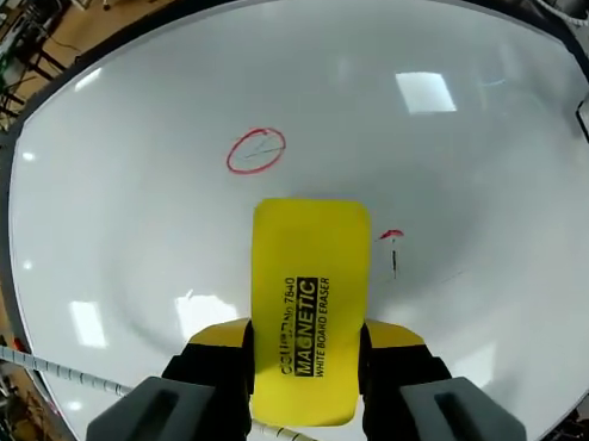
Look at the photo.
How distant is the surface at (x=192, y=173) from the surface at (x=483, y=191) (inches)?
7.7 inches.
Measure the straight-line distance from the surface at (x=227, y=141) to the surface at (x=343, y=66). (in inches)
3.8 inches.
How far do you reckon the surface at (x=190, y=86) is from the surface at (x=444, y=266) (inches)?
8.5 inches.
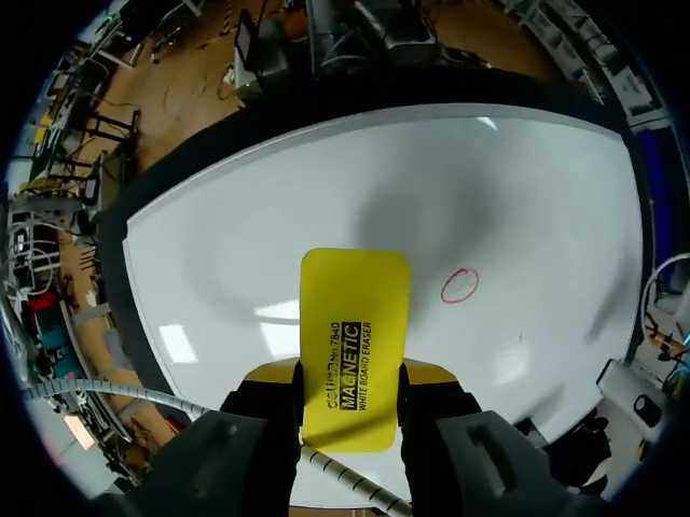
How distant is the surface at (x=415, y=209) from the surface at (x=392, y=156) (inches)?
1.9 inches.
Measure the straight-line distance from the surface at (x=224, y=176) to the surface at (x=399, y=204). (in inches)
6.3 inches.
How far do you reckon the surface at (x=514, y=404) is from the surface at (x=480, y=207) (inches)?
10.0 inches.
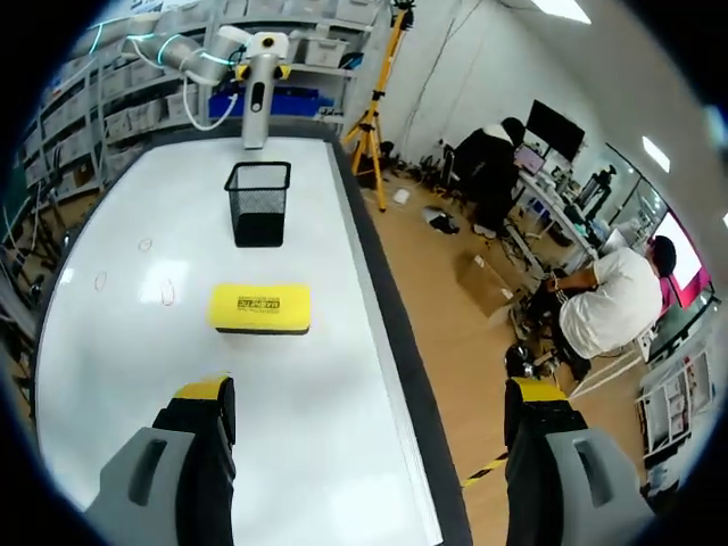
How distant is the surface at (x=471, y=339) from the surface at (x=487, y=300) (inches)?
11.1 inches.
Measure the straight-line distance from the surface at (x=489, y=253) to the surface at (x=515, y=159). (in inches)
34.2 inches.
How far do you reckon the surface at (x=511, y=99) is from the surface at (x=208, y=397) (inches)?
141.1 inches.
